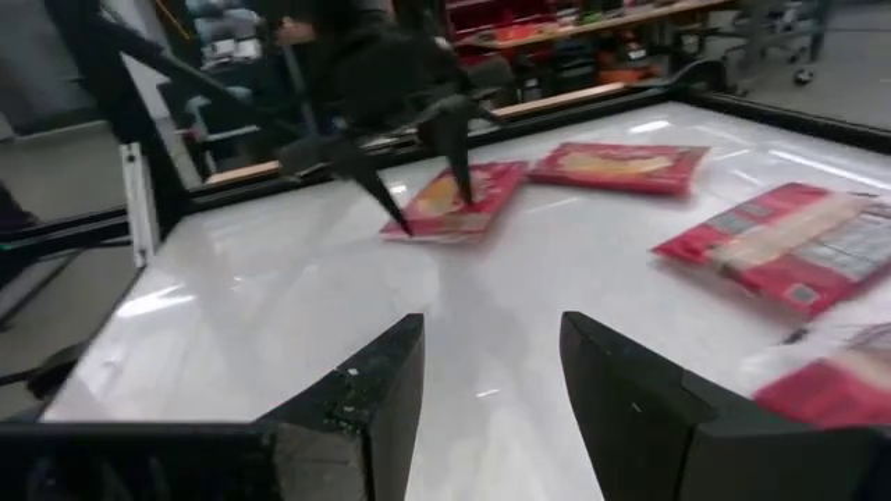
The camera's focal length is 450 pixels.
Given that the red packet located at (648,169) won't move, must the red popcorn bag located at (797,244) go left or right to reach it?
left
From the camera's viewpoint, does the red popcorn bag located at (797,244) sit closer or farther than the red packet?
closer
